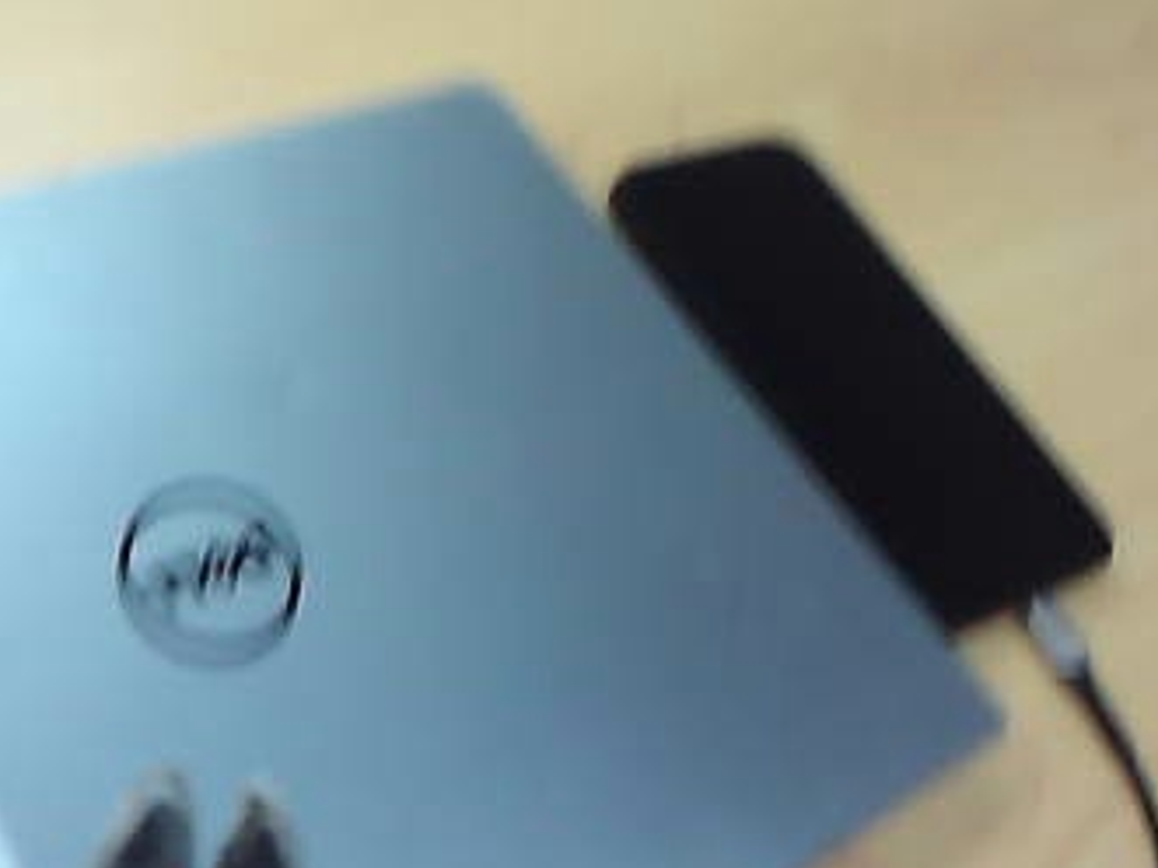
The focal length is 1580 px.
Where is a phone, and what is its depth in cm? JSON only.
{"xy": [743, 232], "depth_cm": 47.8}
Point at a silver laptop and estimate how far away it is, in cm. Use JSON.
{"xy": [295, 460], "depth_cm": 36.3}
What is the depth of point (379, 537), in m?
0.357
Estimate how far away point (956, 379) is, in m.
0.463
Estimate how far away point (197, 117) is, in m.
0.458
